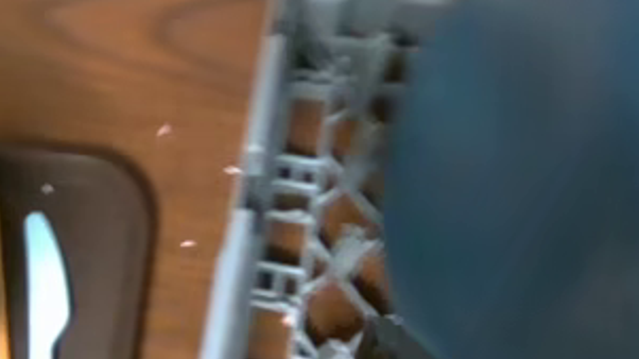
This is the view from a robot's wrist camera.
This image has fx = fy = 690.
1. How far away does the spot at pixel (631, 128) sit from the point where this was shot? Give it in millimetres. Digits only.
201
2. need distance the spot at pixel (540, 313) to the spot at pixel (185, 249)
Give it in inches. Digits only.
9.4
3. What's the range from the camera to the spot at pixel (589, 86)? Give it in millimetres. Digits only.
211
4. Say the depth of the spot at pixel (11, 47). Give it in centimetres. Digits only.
44.3
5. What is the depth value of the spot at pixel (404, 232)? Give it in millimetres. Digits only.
276
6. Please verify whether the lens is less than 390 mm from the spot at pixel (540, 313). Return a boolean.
True
